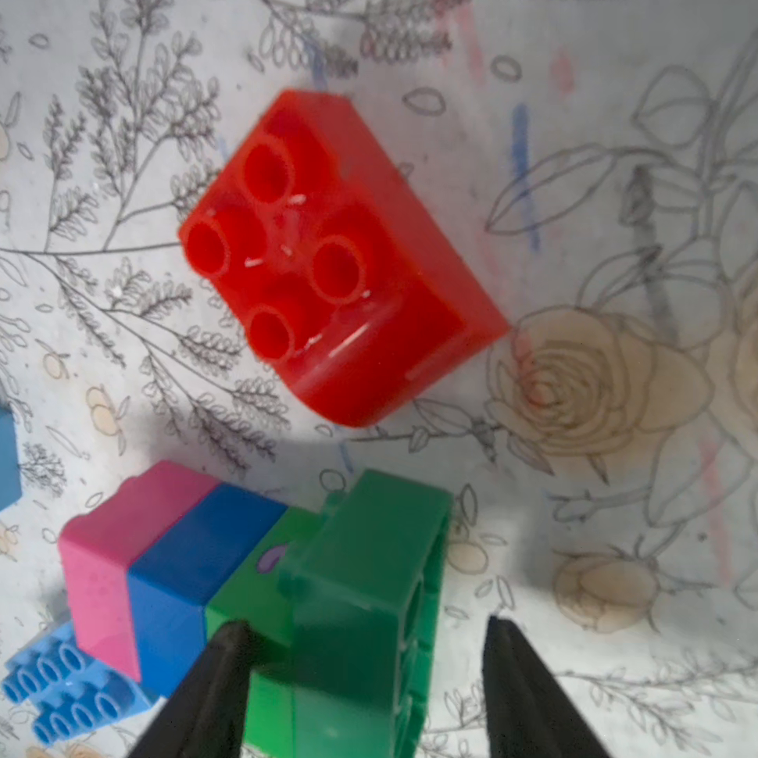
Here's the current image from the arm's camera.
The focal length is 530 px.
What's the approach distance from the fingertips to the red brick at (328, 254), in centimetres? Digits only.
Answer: 1.0
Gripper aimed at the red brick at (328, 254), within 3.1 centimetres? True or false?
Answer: False.
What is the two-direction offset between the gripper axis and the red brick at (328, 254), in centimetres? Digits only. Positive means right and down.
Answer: [-0.6, -6.6]
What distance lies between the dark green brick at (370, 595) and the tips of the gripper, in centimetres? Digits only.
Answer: 1.6
